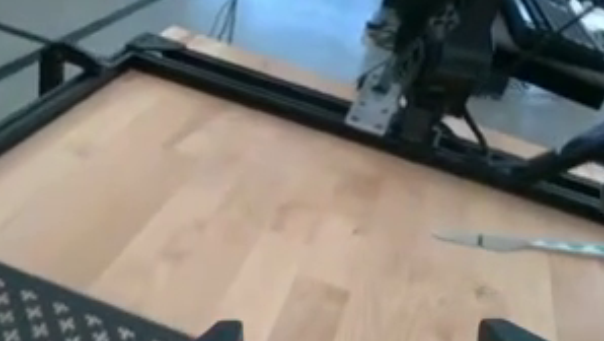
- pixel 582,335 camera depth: 583mm
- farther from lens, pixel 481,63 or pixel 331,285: pixel 481,63
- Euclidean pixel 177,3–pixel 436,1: 2872mm
